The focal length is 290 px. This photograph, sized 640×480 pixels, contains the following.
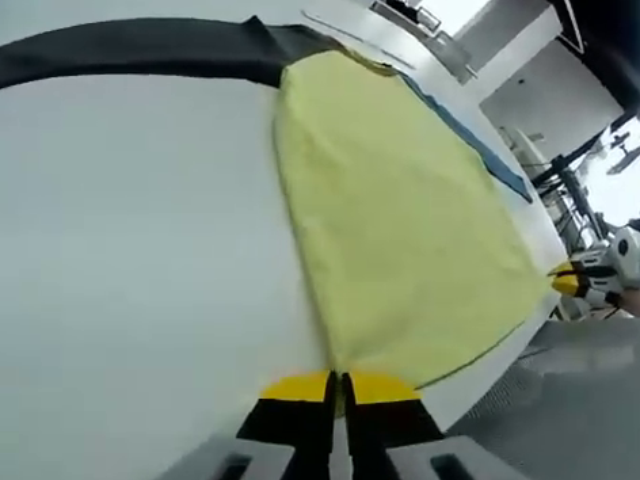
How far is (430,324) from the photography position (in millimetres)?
169

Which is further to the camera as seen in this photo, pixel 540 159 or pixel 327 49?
pixel 540 159

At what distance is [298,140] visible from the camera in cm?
19.0

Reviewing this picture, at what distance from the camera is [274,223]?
150 mm

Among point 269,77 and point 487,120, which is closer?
point 269,77

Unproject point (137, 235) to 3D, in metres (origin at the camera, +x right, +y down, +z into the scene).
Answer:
(-0.081, -0.003, 0.109)

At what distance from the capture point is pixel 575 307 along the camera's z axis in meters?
1.353

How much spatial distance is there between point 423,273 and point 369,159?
99 mm

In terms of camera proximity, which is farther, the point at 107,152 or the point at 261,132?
the point at 261,132

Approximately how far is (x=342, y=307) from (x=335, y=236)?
0.043 m

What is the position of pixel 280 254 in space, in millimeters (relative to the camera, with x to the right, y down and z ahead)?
(-20, 7, 142)

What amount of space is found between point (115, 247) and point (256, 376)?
3.23 inches

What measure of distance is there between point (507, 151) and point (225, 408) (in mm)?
911

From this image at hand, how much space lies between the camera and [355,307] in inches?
5.82

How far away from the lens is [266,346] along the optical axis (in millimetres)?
116

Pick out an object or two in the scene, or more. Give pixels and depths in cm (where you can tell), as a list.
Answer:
- blue sleeve (472, 136)
- dark grey sleeve (118, 46)
- white table (92, 271): 9.1 cm

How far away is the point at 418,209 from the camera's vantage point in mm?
223

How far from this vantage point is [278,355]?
0.380ft
